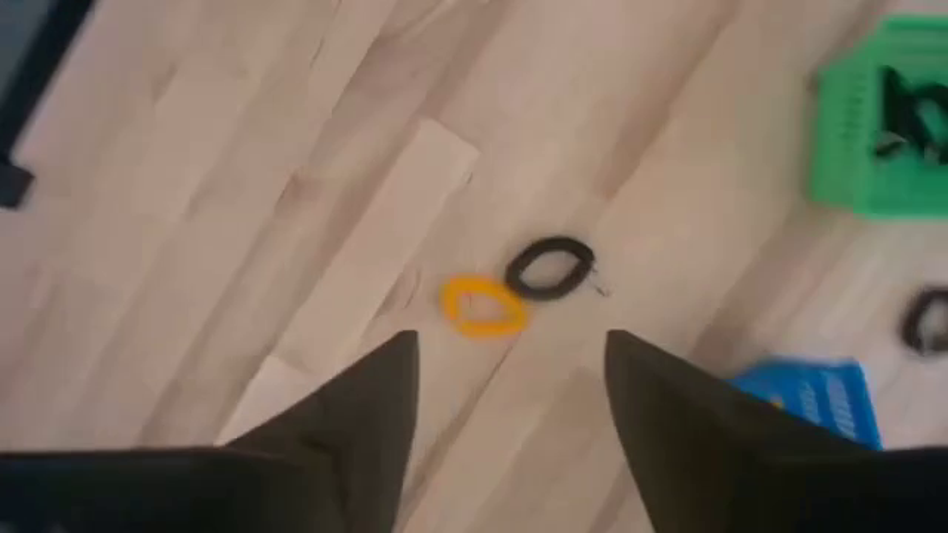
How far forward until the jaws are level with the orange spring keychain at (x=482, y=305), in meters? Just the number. 0.204
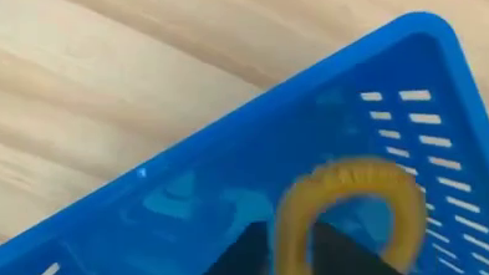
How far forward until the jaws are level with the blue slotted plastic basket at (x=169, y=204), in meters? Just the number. 0.042
